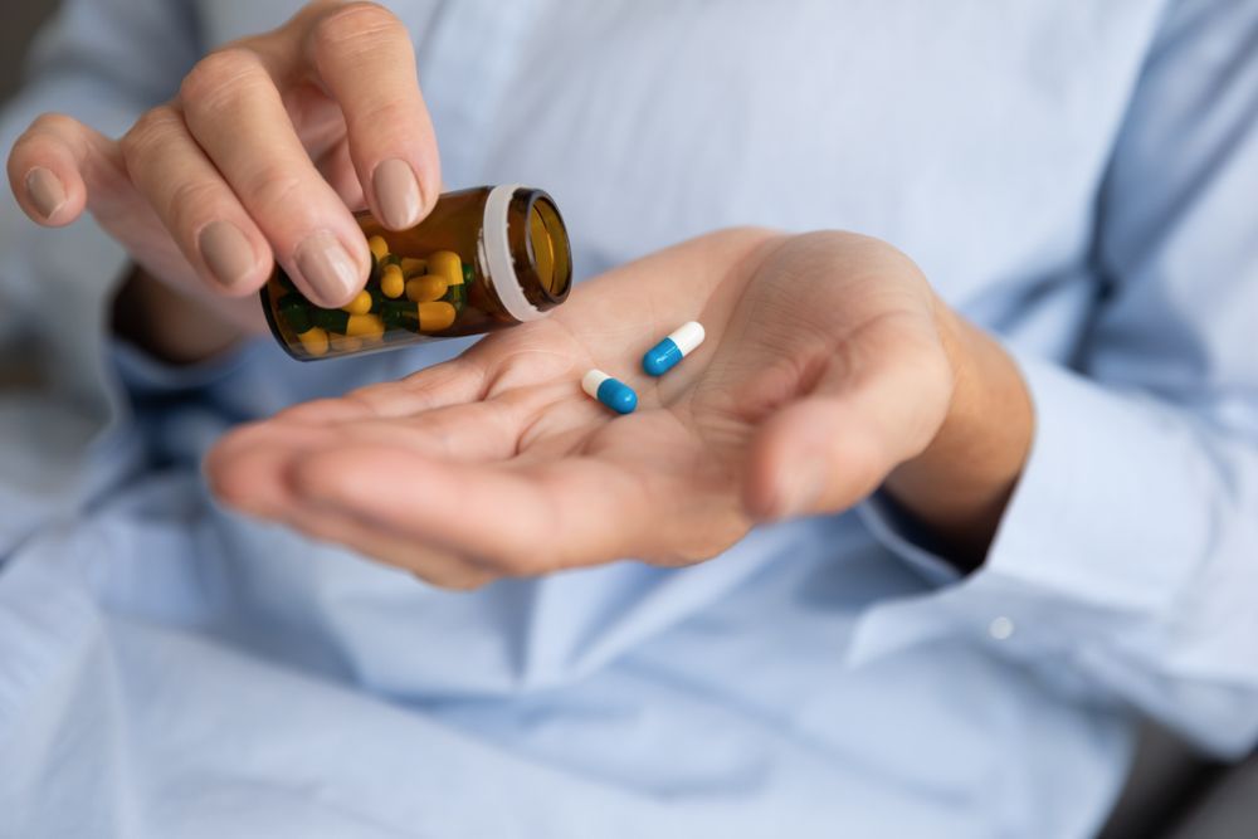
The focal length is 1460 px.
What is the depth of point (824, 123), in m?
0.358
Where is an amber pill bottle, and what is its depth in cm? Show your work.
Position in the image: (438, 278)
Endpoints: (274, 333), (566, 233)
Size in pixels = sqrt((566 - 274)**2 + (333 - 233)**2) = 309 px
True size ~ 6.3 cm
Distance from the camera = focal length * true size / size in pixels = 1460 * 6.3 / 309 = 29.8 cm
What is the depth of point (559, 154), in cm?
37.1
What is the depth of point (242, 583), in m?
0.384
